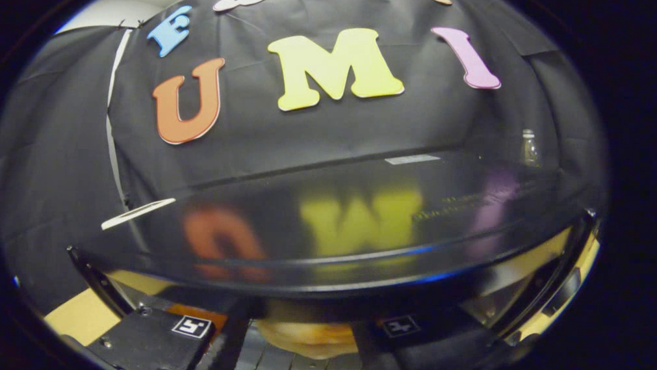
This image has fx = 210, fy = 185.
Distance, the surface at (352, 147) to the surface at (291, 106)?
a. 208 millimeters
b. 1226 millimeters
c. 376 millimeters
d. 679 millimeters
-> a
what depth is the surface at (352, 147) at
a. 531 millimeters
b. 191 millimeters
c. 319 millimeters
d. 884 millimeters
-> a
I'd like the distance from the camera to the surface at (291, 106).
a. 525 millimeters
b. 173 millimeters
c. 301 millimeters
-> a
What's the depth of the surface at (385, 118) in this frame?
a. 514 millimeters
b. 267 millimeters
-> a
